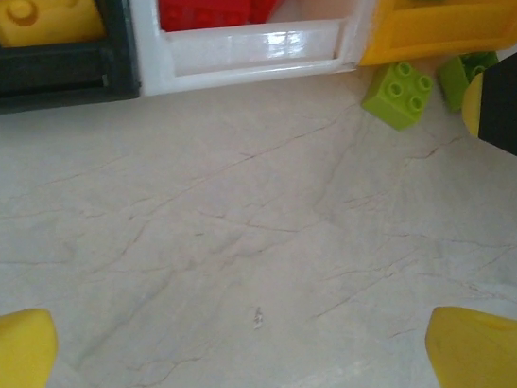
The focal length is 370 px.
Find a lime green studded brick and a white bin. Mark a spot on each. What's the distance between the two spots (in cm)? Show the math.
Lime green studded brick: pixel (397, 97), depth ≈ 22.0 cm
White bin: pixel (315, 35), depth ≈ 19.1 cm
Gap in the image plane ≈ 6.0 cm
Depth gap = 22.0 - 19.1 = 2.9 cm
Distance = √(gap in the image plane² + depth gap²) = √(6.0² + 2.9²) = 6.7 cm
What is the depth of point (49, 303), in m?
0.182
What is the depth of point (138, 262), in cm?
19.4
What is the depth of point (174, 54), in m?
0.172
